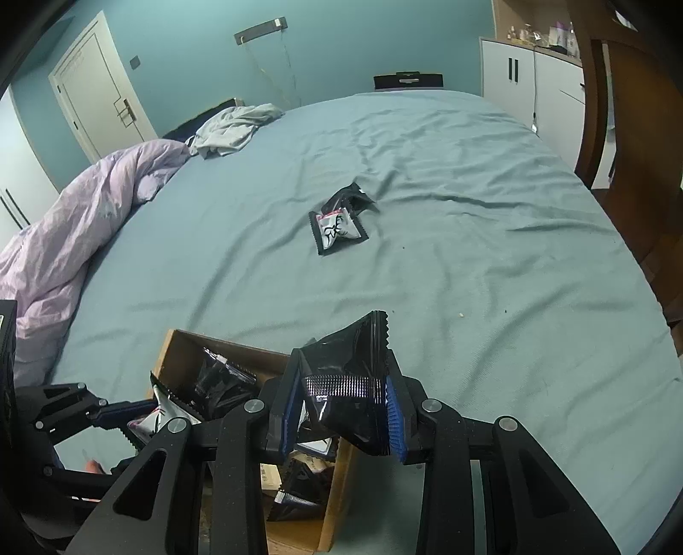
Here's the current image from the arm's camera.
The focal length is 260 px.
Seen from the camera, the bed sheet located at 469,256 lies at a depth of 273 mm.
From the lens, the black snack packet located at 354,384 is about 93 mm away.
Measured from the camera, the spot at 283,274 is 313 mm away.
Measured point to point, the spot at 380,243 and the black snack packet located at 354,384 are 237 mm apart.
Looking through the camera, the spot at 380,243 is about 309 mm away.
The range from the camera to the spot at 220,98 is 1313 mm.
